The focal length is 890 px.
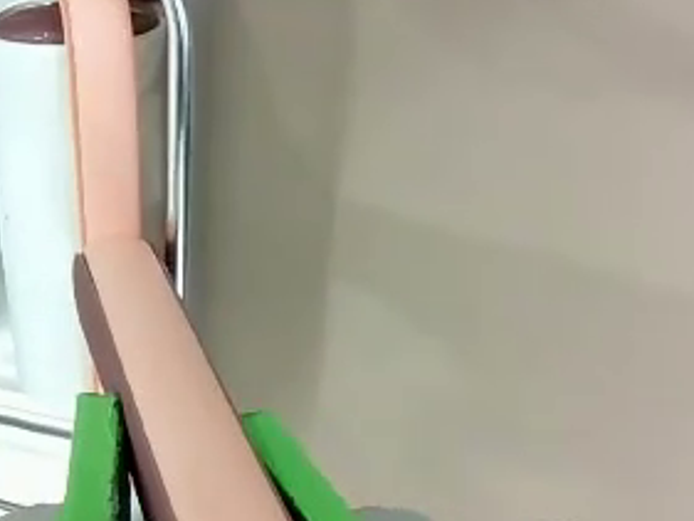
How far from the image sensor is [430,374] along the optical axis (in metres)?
0.258

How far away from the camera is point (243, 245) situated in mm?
247

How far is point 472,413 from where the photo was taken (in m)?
0.261

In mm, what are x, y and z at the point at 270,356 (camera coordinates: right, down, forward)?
(-22, 28, 262)

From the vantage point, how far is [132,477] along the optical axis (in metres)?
0.138

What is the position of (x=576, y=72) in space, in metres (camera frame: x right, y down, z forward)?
(0.058, -0.045, 0.214)

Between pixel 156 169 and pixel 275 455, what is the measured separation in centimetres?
7.8

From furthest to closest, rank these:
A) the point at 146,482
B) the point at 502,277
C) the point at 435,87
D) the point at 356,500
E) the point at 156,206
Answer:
1. the point at 356,500
2. the point at 502,277
3. the point at 435,87
4. the point at 156,206
5. the point at 146,482

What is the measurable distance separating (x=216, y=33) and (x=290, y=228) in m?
0.056

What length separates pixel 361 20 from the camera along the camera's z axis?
8.48 inches

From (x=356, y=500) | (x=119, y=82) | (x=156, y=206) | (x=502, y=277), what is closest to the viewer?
(x=119, y=82)

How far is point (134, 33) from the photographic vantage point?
0.174m

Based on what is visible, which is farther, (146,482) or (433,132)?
(433,132)

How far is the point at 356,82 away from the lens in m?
0.223

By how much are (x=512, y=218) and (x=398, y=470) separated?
0.296ft

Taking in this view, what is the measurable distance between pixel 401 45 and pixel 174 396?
117 mm

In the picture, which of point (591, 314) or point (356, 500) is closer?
point (591, 314)

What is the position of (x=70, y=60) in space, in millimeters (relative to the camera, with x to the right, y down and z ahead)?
(-53, -39, 165)

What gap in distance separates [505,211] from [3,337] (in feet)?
0.528

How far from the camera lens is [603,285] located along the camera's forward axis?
9.37 inches

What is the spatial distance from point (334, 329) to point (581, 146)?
0.086 m

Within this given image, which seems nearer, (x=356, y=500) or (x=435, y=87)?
(x=435, y=87)

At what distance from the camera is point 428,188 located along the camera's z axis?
0.764 ft
